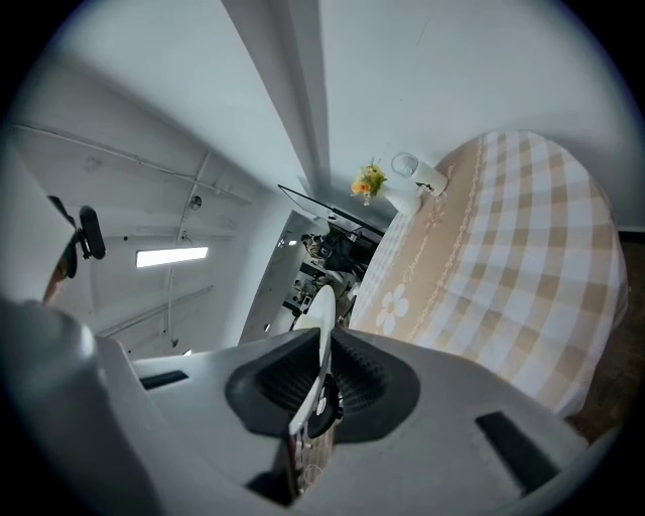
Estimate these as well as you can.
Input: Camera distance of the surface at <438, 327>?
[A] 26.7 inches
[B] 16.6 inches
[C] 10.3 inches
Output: C
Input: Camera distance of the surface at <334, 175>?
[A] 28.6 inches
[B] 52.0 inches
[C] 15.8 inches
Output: B
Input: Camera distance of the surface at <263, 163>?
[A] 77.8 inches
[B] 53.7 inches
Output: B
